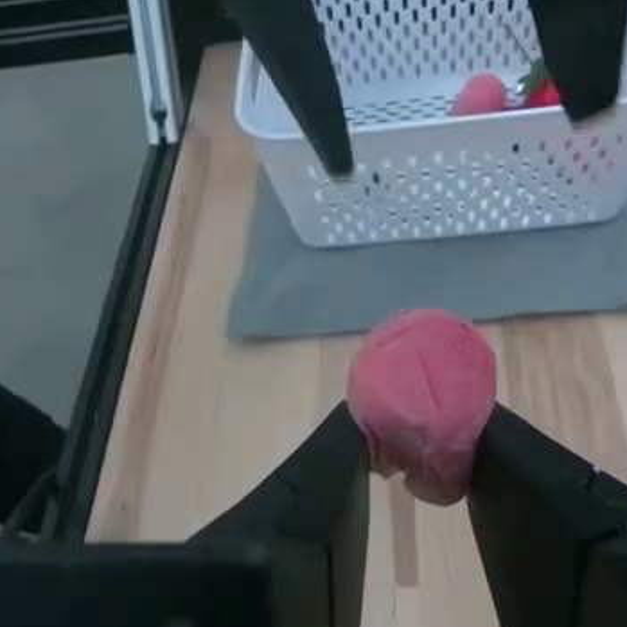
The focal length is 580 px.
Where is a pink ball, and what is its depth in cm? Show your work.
Pixel: (423, 369)
Opposite edges: (396, 471), (445, 311)
Apparent size = √((445 - 396)² + (471 - 311)²) = 167 px
True size ≈ 2.7 cm
Distance = focal length × true size / apparent size = 580 × 2.7 / 167 = 9.4 cm
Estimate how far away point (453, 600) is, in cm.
21.7
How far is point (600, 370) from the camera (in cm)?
25.9
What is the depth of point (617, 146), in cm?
24.6
